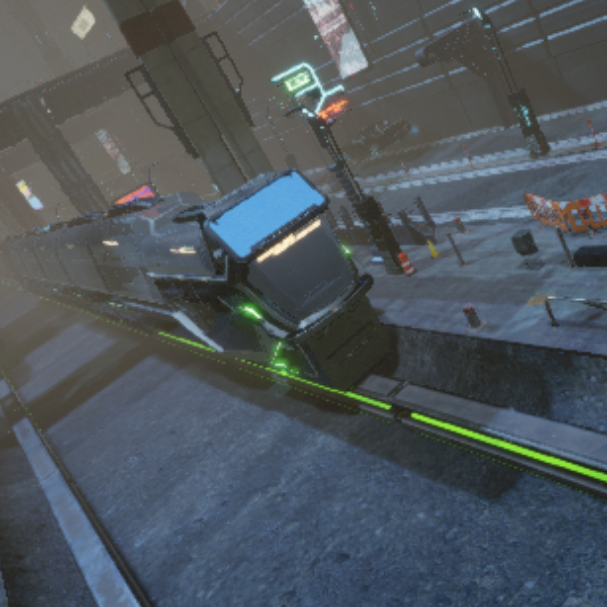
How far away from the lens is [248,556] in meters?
13.1

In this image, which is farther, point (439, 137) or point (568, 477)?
point (439, 137)

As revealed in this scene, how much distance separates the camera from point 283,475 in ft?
49.1

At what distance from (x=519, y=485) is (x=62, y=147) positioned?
36851mm

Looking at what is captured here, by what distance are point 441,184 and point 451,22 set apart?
8.17 meters

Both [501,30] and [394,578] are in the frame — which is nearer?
[394,578]

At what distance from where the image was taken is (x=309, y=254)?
16.0 metres

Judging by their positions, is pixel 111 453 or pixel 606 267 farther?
pixel 111 453

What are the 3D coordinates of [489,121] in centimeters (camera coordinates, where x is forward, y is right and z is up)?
(2911, 901, 878)

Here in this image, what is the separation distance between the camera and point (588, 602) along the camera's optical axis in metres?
8.22

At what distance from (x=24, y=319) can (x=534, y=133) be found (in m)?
48.4

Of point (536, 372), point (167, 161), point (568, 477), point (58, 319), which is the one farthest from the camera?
point (167, 161)

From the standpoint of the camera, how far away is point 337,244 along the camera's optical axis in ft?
48.9

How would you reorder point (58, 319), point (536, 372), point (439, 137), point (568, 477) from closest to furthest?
point (568, 477), point (536, 372), point (439, 137), point (58, 319)

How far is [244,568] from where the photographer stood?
12.9 metres

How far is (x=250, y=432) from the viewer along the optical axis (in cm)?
1773

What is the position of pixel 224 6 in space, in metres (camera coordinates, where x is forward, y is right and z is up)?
(40.79, -4.82, 19.04)

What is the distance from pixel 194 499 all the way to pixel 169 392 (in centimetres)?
793

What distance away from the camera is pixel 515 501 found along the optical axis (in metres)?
10.4

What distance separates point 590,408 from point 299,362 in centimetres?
700

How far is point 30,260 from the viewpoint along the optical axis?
1788 inches

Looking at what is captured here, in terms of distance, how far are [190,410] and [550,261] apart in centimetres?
1239

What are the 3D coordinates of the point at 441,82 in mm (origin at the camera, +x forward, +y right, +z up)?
(29727, 6833, 10822)
